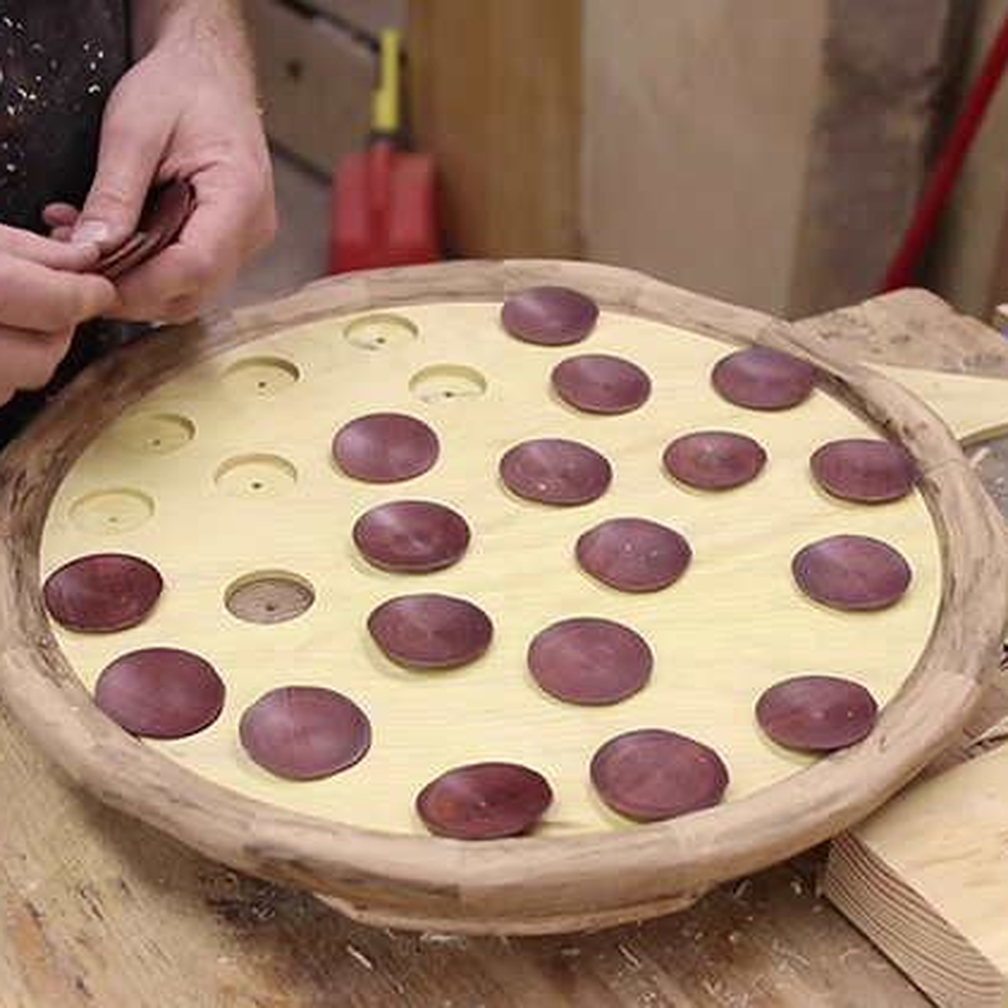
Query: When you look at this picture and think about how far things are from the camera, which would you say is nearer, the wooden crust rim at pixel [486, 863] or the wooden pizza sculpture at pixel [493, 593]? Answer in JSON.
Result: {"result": "wooden crust rim"}
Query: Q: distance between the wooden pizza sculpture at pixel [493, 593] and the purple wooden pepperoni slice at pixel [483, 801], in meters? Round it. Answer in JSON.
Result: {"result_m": 0.14}
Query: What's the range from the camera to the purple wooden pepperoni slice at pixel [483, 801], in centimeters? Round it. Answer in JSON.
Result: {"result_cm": 91}
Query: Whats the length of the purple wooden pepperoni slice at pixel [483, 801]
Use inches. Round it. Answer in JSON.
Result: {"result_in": 2}
